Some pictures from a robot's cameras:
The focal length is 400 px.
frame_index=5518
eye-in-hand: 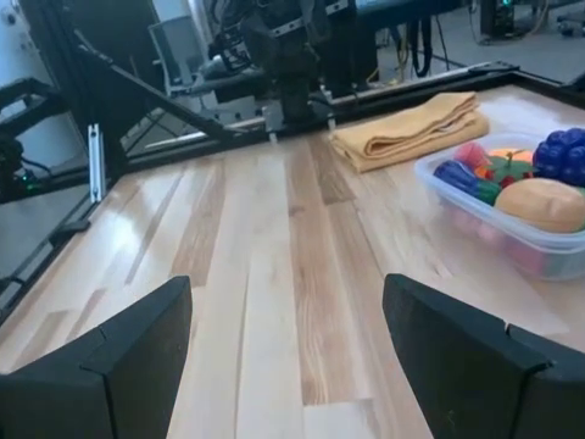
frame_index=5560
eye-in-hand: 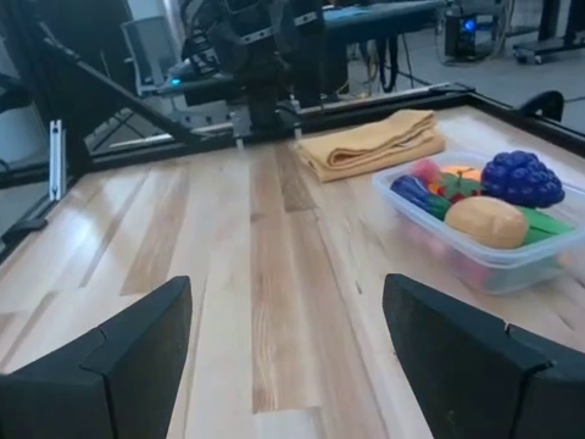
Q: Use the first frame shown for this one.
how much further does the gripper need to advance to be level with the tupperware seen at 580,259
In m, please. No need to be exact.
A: 0.15
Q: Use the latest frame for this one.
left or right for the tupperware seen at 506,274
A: right
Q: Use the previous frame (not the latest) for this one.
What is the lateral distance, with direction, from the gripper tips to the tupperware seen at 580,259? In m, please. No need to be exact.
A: 0.22 to the right
